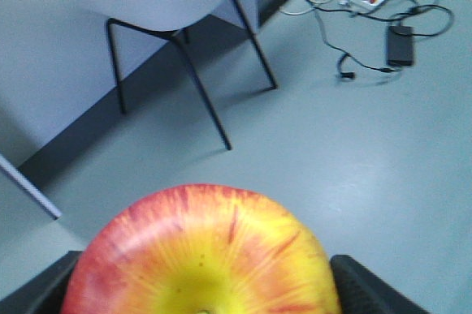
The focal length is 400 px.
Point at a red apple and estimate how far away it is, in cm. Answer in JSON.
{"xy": [202, 293], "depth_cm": 9.9}
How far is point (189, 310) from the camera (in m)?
0.098
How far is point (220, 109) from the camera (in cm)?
162.4
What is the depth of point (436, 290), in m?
1.146
